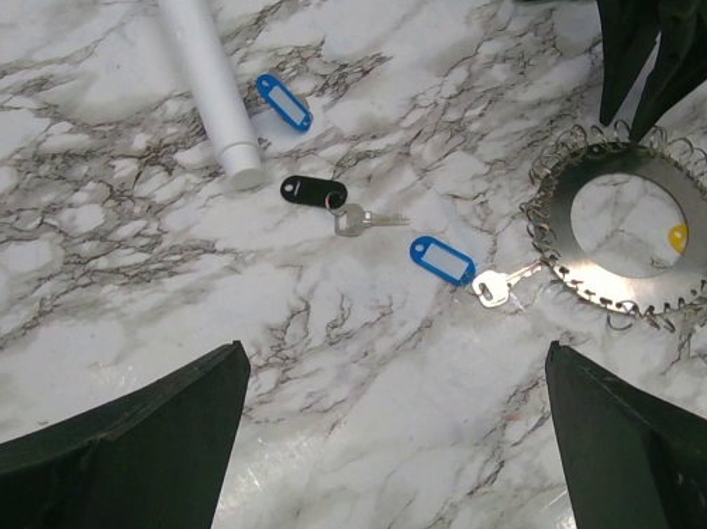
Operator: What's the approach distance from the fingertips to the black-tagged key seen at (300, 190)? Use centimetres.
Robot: 22.5 cm
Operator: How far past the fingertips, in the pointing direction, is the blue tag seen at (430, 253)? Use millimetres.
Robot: 183 mm
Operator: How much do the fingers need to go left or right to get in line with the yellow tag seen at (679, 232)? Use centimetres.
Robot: 19.7 cm right
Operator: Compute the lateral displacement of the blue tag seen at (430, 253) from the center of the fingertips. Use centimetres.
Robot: 1.4 cm right
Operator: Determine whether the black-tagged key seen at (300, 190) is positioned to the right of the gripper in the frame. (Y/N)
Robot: N
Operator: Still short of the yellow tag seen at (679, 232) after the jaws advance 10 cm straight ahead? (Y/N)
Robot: Y
